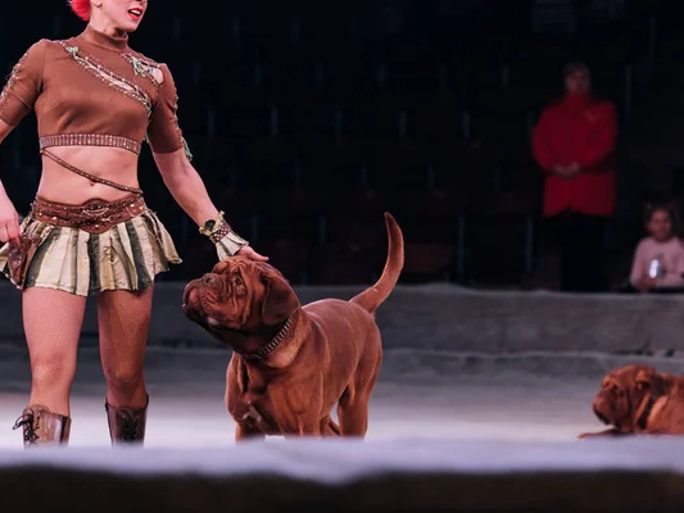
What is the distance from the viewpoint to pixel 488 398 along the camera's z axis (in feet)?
49.7

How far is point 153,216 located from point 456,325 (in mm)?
9624

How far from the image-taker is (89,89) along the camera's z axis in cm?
778

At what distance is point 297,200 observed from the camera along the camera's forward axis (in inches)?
864

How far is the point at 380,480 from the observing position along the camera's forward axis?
6.95ft

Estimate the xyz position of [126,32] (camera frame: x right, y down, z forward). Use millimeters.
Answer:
(-575, -597, 8104)

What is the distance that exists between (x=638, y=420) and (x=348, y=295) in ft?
21.0

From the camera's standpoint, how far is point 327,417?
916 centimetres

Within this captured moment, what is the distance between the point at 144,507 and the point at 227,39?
21.9m

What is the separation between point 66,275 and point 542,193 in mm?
13381

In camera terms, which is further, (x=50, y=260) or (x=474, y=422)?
(x=474, y=422)

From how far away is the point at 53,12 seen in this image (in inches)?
977

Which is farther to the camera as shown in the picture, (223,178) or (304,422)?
(223,178)

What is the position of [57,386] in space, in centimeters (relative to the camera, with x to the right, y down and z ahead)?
(-72, 33, 768)

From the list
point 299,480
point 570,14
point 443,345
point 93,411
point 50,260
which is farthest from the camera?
point 570,14

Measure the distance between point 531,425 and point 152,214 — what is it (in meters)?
4.91

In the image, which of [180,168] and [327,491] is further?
[180,168]

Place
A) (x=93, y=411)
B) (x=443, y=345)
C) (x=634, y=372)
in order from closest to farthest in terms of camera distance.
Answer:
1. (x=634, y=372)
2. (x=93, y=411)
3. (x=443, y=345)

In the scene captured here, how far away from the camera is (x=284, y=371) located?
8.36 metres

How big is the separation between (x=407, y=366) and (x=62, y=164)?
1004 centimetres

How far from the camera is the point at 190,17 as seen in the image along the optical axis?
2445 centimetres

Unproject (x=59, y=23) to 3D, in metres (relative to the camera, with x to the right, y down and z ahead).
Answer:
(-2.29, -1.89, 24.69)

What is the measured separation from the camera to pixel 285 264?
20.9 metres
